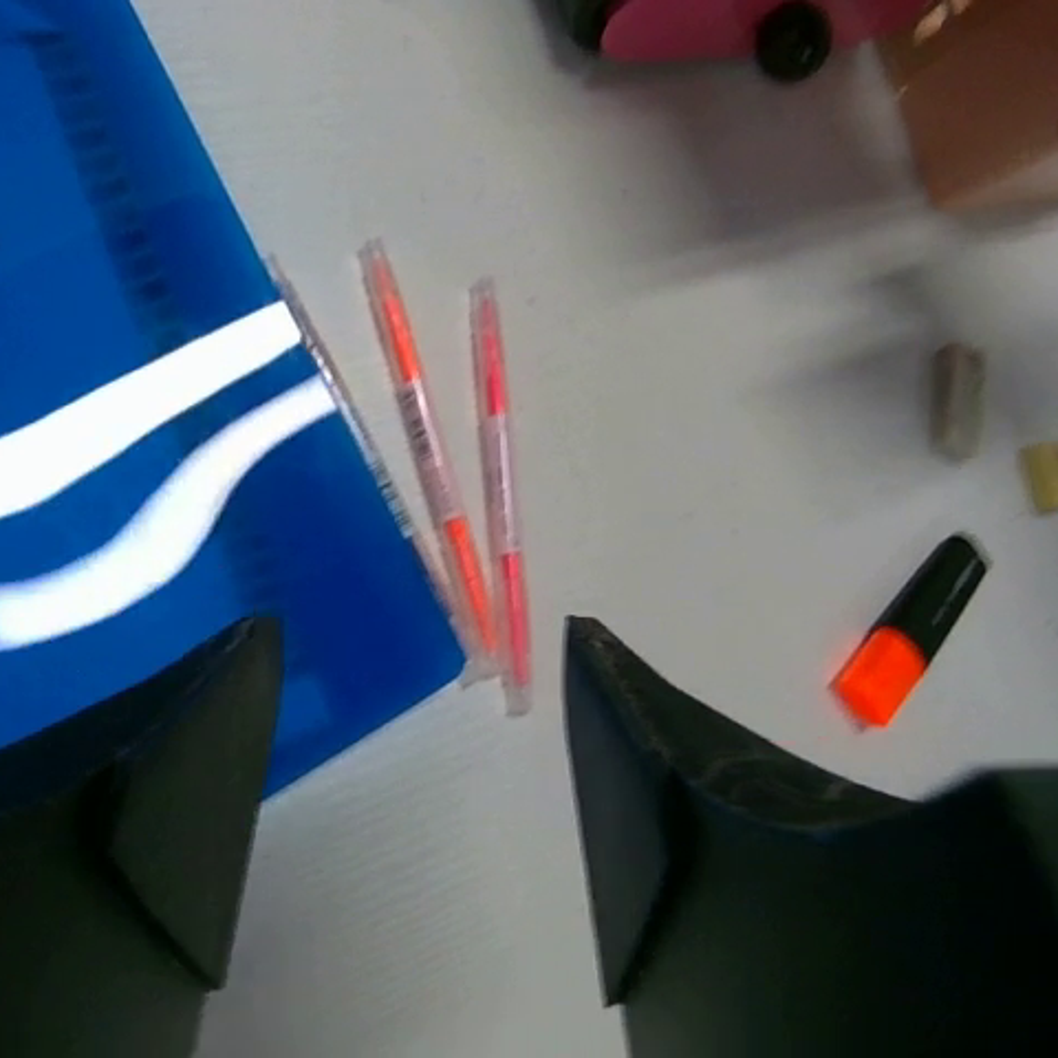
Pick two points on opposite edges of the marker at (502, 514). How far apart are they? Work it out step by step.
Real span ≈ 15.4 cm
Edge pixels: (481, 283), (521, 713)
Apparent span = sqrt((521 - 481)^2 + (713 - 283)^2) = 432 px
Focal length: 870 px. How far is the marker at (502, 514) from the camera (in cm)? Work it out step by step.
Distance from the camera = focal length * real span / apparent span = 870 * 15.4 / 432 = 31.0 cm
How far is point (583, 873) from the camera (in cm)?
29.5
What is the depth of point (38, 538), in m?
0.229
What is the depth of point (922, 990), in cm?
4.2
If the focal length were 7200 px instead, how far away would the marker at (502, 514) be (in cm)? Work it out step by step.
Distance from the camera = focal length * real span / apparent span = 7200 * 15.4 / 432 = 256.7 cm
